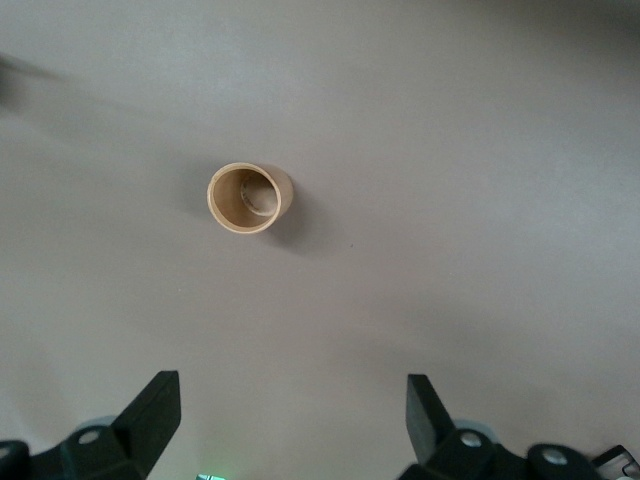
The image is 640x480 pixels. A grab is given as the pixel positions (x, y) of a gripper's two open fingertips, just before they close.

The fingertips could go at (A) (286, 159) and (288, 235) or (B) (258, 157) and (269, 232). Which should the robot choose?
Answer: B

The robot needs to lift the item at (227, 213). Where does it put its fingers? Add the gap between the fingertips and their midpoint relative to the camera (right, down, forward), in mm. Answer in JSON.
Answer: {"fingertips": [[265, 158], [277, 221]], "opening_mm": 90, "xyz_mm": [-72, -72, 550]}

